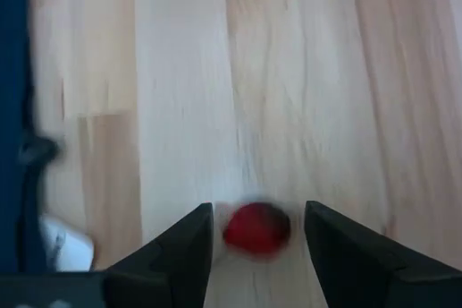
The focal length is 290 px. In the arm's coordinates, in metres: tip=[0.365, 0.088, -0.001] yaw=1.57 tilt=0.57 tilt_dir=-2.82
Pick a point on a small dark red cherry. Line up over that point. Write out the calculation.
Small dark red cherry: at (256, 227)
Spot straight below the gripper: (257, 214)
Offset right in the picture ≈ 0.000 m
Offset up in the picture ≈ -0.005 m
Picture right, in the arm's axes = (cos(yaw), sin(yaw)) = (cos(1.57), sin(1.57)) = (0.001, 1.000)
Picture up, in the arm's axes = (-sin(yaw), cos(yaw)) = (-1.000, 0.001)
Move = offset right × picture right + offset up × picture up = 0.000 × (0.001, 1.000) + (-0.005) × (-1.000, 0.001) = (0.005, 0.000) m
Goal = tip + move = (0.365, 0.088) + (0.005, 0.000) = (0.370, 0.088) m
Distance to move = √(0.005² + 0.000²) = 0.005 m
Already lined up (within 0.02 m)? 0.005 < 0.02, so yes
